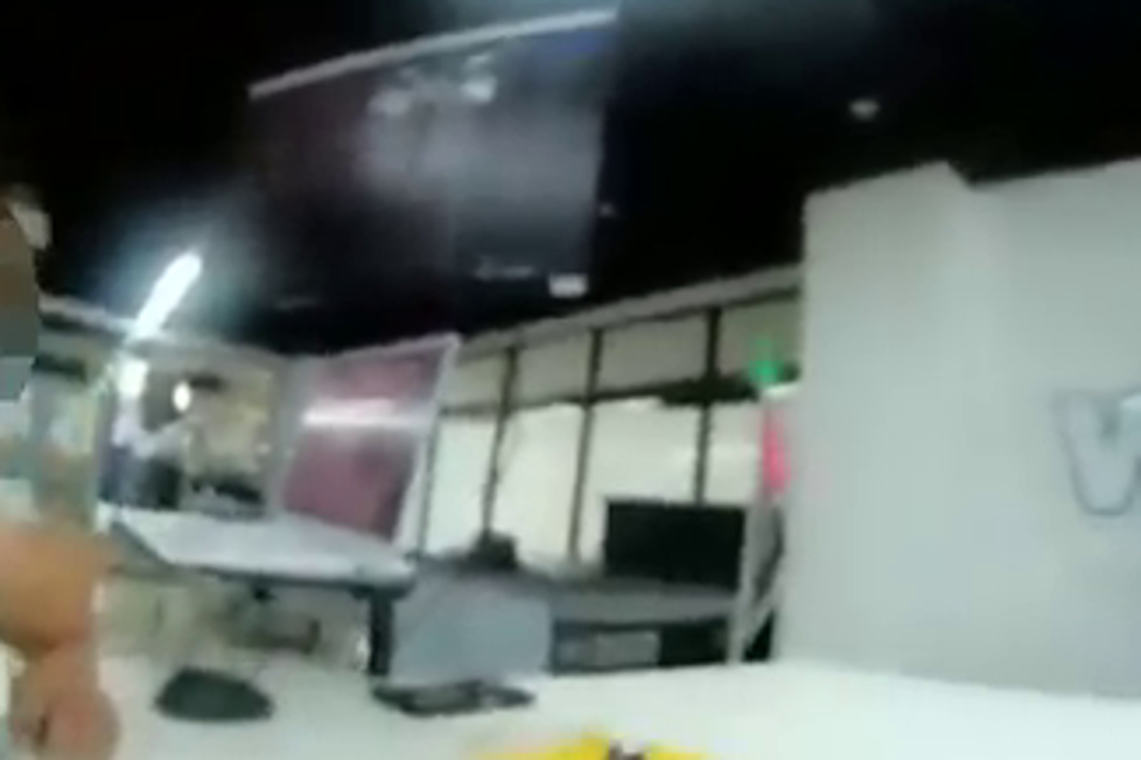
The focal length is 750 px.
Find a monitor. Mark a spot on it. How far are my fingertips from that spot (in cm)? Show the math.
Where the fingertips would meet: pixel (662, 703), depth ~ 12.8 cm
Monitor: pixel (362, 418), depth ~ 89.0 cm
Ahead = object depth - fingertip depth = 89.0 - 12.8 = 76.2 cm
Right of the fingertips ~ -30.7 cm
Down from the fingertips ~ -3.3 cm
Distance = sqrt(ahead**2 + right**2 + down**2) = sqrt(76.2**2 + (-30.7)**2 + (-3.3)**2) = 82.2 cm
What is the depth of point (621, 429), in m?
5.063
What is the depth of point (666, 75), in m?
3.335
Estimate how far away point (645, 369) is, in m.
5.045
